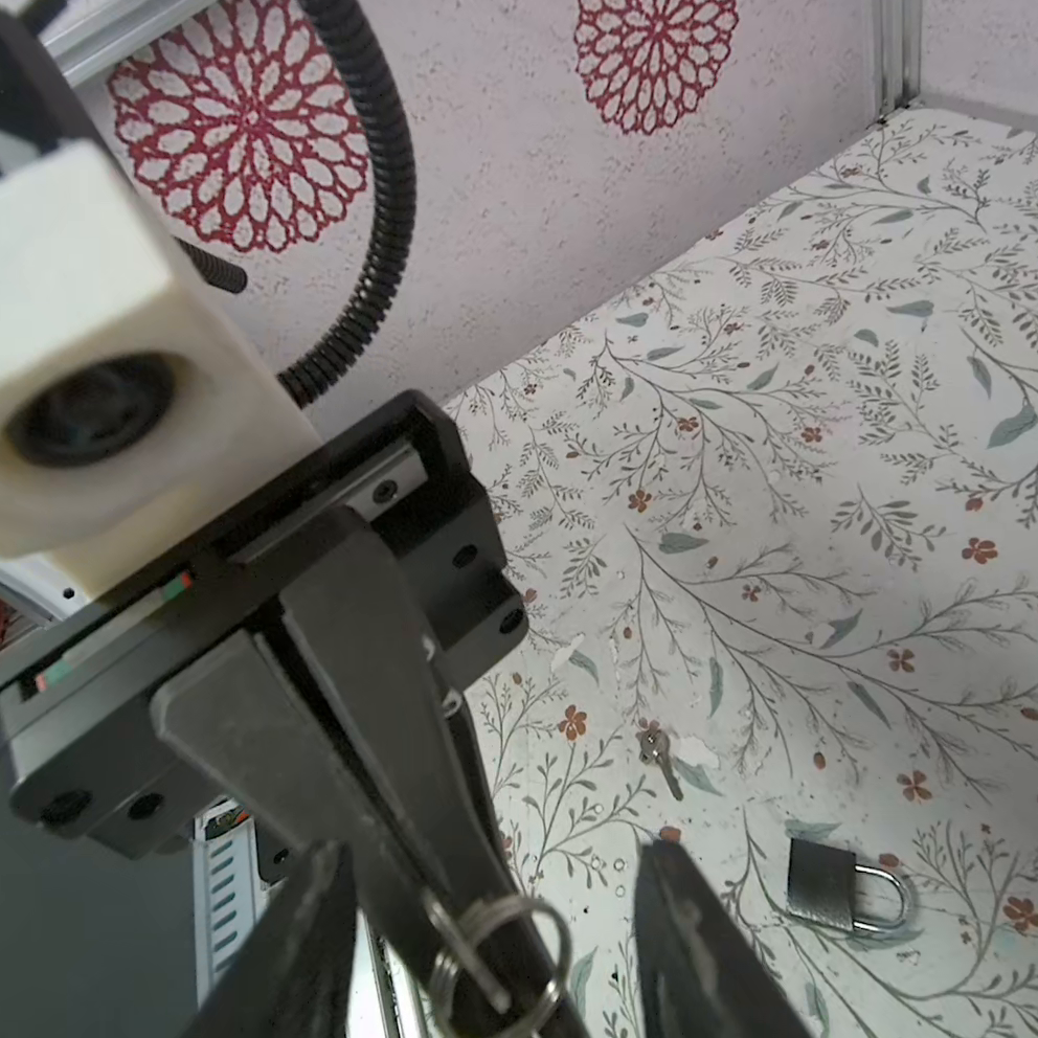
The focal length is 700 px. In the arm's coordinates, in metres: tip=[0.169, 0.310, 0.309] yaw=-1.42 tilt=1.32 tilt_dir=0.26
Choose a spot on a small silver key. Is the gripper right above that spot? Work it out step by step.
Small silver key: at (652, 738)
Where the gripper would land: (521, 910)
Offset right in the image ≈ -0.021 m (as if seen from straight overhead; perspective puts the point's pixel right of the landing spot)
Offset up in the image ≈ 0.166 m
Image right, in the arm's axes = (cos(yaw), sin(yaw)) = (cos(-1.42), sin(-1.42)) = (0.150, -0.989)
Image up, in the arm's axes = (-sin(yaw), cos(yaw)) = (0.989, 0.150)
Move = offset right * image right + offset up * image up = -0.021 * (0.150, -0.989) + 0.166 * (0.989, 0.150) = (0.161, 0.046) m
Target = tip + move = (0.169, 0.310) + (0.161, 0.046) = (0.330, 0.356) m
Distance to move = sqrt(0.161^2 + 0.046^2) = 0.167 m
Lined up (within 0.02 m)? 0.167 >= 0.02, so no
